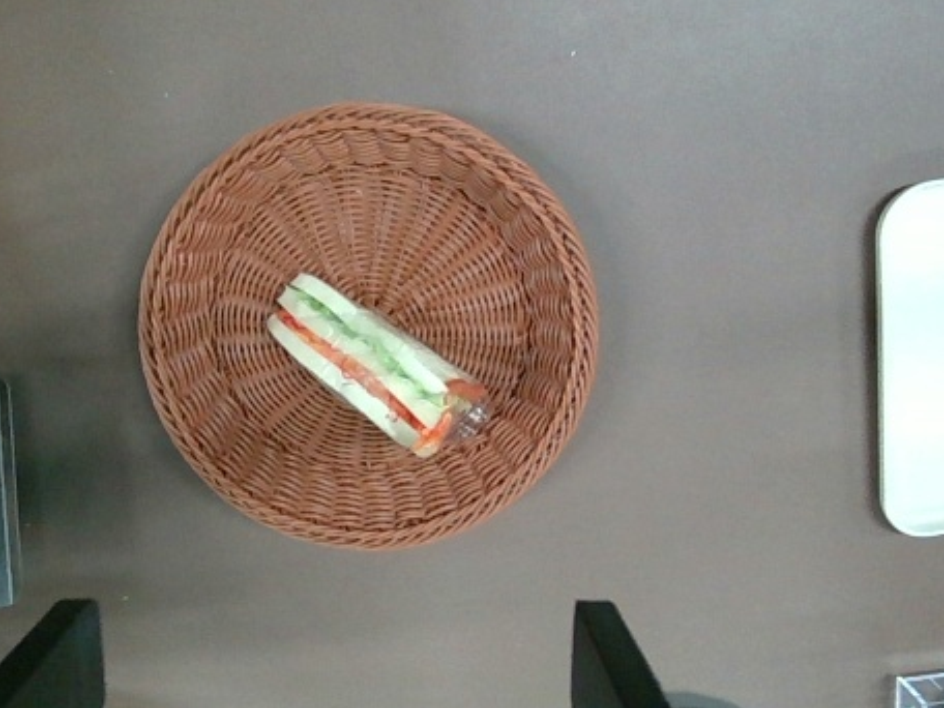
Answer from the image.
A snug case is made for the sandwich and another for the basket @ (230, 199). Which case should the gripper reach for to store the basket @ (230, 199), the smaller box or the bigger box?
[a] the bigger box [b] the smaller box
a
A case fits the sandwich snugly. Would there be room to spare if the basket @ (230, 199) were put in it instead?
[a] no [b] yes
a
Suppose a robot must pull the basket @ (230, 199), not push it, so it ends up further off-centre in the image. Which side of the basket @ (230, 199) should the gripper hold, left or right?
[a] left [b] right
a
